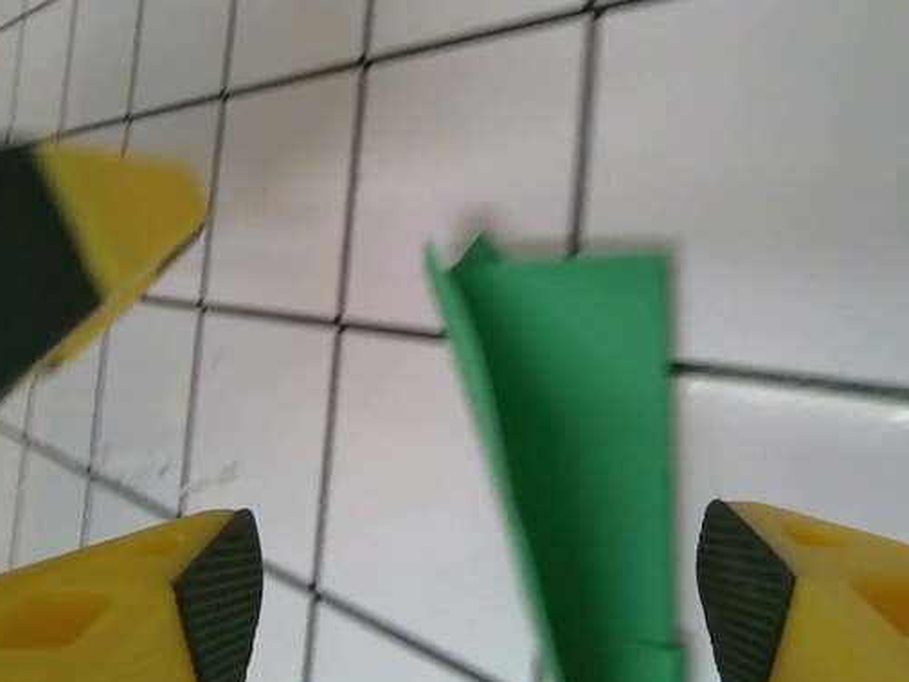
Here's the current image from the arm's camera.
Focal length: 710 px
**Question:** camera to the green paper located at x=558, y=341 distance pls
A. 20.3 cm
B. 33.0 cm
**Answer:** A

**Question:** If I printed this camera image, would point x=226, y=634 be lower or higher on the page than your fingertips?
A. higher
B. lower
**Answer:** B

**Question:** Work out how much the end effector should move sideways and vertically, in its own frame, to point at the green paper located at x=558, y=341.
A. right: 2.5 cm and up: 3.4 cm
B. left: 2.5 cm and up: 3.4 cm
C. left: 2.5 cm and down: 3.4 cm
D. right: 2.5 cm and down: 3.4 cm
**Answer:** D

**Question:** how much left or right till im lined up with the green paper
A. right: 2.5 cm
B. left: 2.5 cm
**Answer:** A

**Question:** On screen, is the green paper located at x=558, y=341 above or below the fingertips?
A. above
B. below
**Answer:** A

